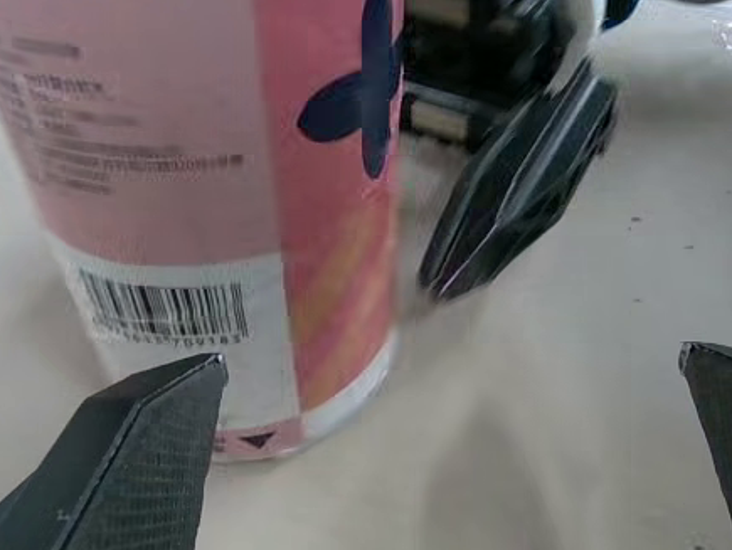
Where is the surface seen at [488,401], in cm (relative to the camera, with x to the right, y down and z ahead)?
(2.6, 2.7, 13.9)

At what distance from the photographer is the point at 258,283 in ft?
0.35

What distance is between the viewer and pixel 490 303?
6.22 inches

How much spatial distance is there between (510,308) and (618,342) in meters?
0.03

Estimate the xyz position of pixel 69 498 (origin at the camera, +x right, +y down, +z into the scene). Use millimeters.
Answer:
(-28, 21, 63)

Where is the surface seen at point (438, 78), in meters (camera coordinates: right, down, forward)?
(0.020, -0.055, 0.183)

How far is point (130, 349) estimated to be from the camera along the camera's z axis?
0.376 feet

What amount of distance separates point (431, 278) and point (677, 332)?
2.42 inches

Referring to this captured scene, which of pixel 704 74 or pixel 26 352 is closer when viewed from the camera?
pixel 26 352

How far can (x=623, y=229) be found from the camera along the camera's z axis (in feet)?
0.59

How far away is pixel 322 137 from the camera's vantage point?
9.7cm

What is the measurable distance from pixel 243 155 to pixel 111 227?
2.3 cm

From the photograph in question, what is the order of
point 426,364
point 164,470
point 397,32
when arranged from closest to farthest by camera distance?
point 164,470, point 397,32, point 426,364

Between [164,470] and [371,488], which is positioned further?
[371,488]

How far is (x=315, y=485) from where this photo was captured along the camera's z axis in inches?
4.94

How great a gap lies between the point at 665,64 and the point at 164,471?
0.860 ft

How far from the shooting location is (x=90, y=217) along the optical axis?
0.321ft

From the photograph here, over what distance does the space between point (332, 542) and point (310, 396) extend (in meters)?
0.03

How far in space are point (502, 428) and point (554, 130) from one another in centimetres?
7.1

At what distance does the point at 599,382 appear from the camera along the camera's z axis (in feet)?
0.46

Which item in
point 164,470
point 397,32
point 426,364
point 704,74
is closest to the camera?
point 164,470

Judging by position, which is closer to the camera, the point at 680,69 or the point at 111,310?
the point at 111,310

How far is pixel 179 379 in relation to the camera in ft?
0.29
